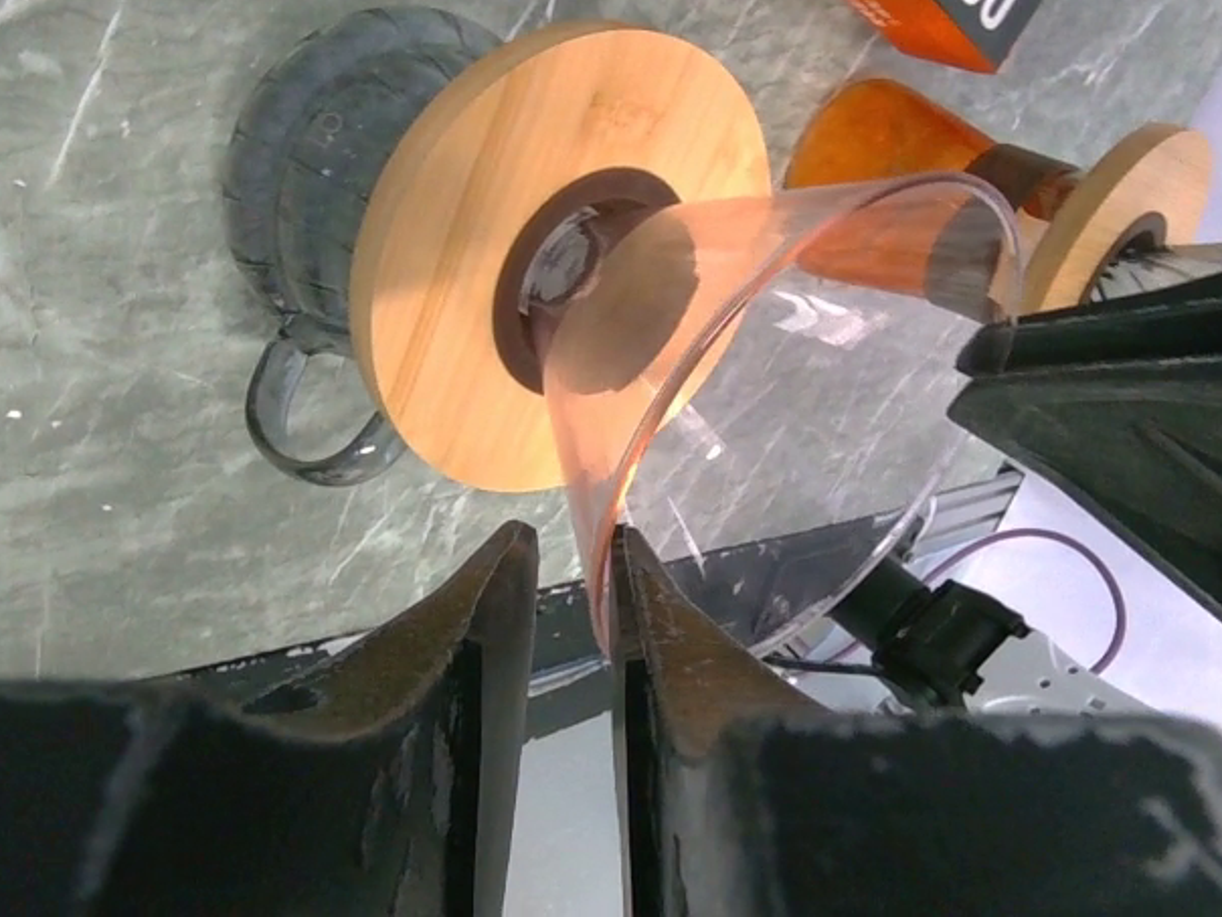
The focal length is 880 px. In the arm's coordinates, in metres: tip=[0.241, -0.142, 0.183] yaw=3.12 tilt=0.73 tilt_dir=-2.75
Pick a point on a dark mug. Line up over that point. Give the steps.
Dark mug: pixel (288, 158)
Where the gripper would land: (386, 375)
Gap right in the picture: about 0.014 m (as if seen from straight overhead; perspective puts the point's pixel left of the landing spot)
Gap up in the picture: about 0.025 m
Picture right, in the arm's axes = (cos(yaw), sin(yaw)) = (cos(3.12), sin(3.12)) = (-1.000, 0.022)
Picture up, in the arm's axes = (-sin(yaw), cos(yaw)) = (-0.022, -1.000)
Move = gap right * picture right + gap up * picture up = 0.014 * (-1.000, 0.022) + 0.025 * (-0.022, -1.000) = (-0.015, -0.025) m
New position = tip + move = (0.241, -0.142) + (-0.015, -0.025) = (0.226, -0.167) m
Distance to move = sqrt((-0.015)^2 + (-0.025)^2) = 0.029 m
Lined up already (within 0.02 m)? 0.029 >= 0.02, so no
